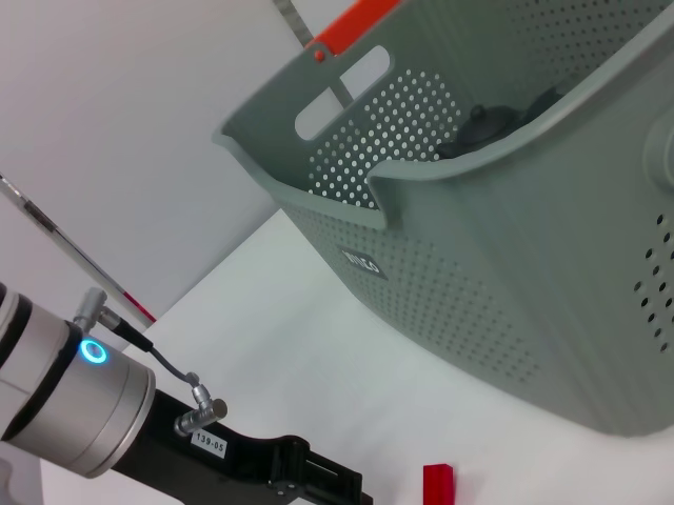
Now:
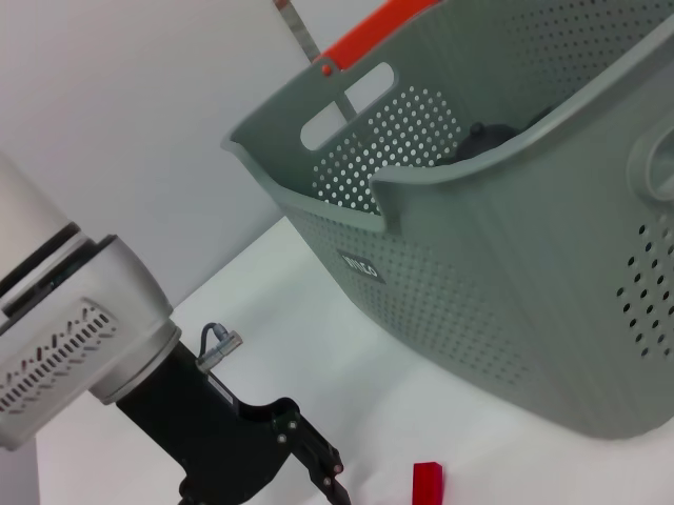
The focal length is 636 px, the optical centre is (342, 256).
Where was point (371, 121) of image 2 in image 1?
[367, 107]
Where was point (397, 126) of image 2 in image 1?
[395, 112]
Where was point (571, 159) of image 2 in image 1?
[583, 148]
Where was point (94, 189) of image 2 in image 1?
[86, 187]
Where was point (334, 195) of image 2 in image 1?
[332, 185]
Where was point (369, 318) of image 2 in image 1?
[372, 311]
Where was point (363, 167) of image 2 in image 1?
[361, 156]
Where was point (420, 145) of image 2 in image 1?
[419, 131]
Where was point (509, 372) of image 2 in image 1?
[520, 370]
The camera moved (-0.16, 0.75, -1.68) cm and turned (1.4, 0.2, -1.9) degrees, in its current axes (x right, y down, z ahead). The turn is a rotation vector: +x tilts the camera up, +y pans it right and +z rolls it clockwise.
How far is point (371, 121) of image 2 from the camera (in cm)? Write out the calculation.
In image 1: (367, 107)
Lens distortion: small
Without the rotation = (367, 107) rotated by (-1.4, -0.2, 1.9) degrees = (369, 124)
Shift in y = 124 - 121 = 3 px, too small to triangulate
Depth: about 60.1 cm
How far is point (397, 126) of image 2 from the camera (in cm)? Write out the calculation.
In image 1: (395, 112)
Lens distortion: small
Without the rotation = (395, 112) rotated by (-1.4, -0.2, 1.9) degrees = (397, 130)
Shift in y = 130 - 126 = 4 px, too small to triangulate
Depth: about 61.1 cm
